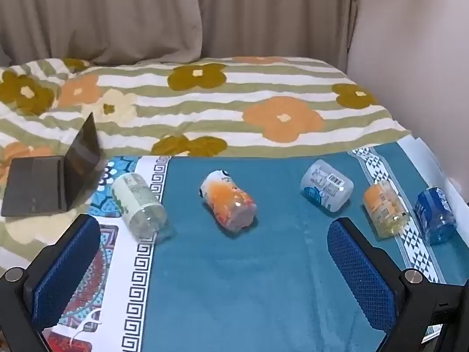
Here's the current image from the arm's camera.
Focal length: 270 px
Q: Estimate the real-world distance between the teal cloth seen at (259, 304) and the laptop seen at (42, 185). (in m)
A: 0.726 meters
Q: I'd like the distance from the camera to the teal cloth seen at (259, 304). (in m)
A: 0.306 meters
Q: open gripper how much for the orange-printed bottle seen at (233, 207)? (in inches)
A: 2.1 inches
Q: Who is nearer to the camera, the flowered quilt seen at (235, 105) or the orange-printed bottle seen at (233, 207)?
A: The orange-printed bottle
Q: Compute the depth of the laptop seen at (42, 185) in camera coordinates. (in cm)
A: 71.1 centimeters
